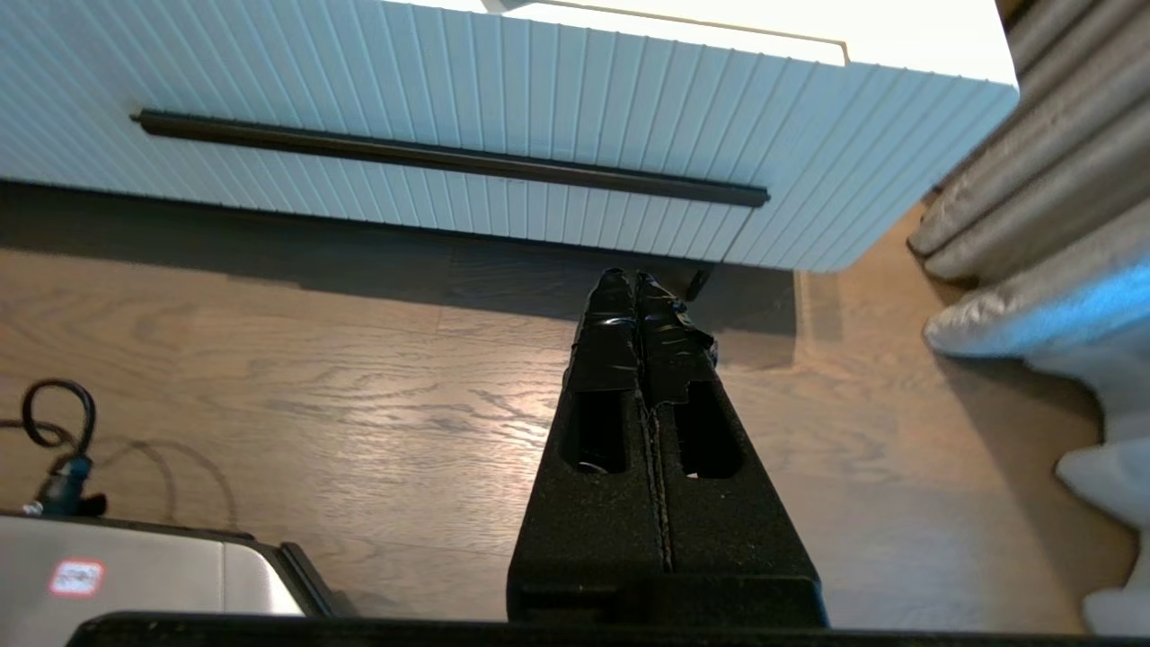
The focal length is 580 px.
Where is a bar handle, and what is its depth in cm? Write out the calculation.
Position in the image: (449, 160)
Opposite edges: (133, 120), (769, 199)
Apparent size = sqrt((769 - 133)**2 + (199 - 120)**2) = 641 px
Actual size ~ 60.0 cm
Depth = focal length * actual size / apparent size = 580 * 60.0 / 641 = 54.3 cm
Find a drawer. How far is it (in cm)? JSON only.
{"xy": [504, 108], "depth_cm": 49.2}
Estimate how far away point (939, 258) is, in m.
0.828
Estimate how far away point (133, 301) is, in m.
0.747
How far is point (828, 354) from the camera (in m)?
0.787
